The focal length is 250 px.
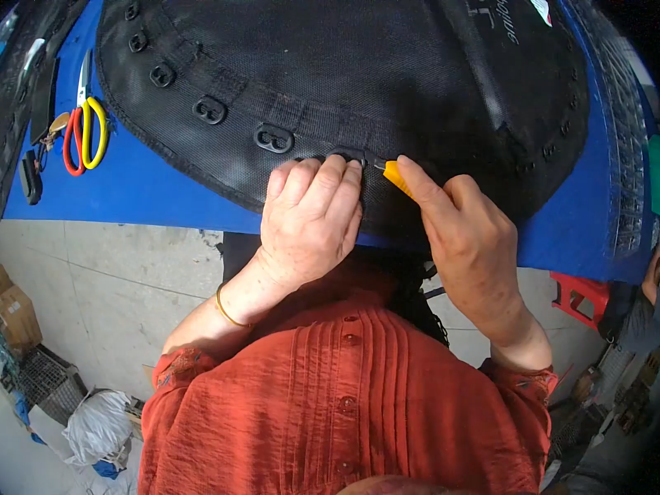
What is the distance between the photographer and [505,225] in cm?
16.7

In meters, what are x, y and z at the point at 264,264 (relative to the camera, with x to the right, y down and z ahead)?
(-0.068, 0.018, 0.257)

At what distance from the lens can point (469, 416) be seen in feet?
0.525

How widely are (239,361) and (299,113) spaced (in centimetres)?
24.3

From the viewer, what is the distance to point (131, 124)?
0.677 ft

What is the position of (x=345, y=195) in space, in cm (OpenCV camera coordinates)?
(1.4, -4.3, 20.8)

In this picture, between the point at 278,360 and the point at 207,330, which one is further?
the point at 207,330

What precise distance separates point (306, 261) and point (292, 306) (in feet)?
0.387

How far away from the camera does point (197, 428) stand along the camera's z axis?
5.55 inches

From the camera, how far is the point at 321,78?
0.217m

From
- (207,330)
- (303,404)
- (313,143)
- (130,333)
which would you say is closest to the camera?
(303,404)

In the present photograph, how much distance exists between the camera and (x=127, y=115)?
20.3cm

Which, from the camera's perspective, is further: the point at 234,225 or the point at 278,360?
the point at 234,225

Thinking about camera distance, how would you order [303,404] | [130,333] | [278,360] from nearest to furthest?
[303,404] → [278,360] → [130,333]

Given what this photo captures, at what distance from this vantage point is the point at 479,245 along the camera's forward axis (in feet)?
0.544

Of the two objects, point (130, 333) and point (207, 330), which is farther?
point (130, 333)

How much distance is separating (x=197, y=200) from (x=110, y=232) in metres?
1.165

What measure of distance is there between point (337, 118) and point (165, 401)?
327 mm

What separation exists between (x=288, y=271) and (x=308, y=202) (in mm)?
77

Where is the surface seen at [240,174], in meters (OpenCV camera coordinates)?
(-0.091, -0.076, 0.242)

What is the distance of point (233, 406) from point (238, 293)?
131mm

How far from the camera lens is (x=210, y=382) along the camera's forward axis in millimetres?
174

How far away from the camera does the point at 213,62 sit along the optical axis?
197 mm
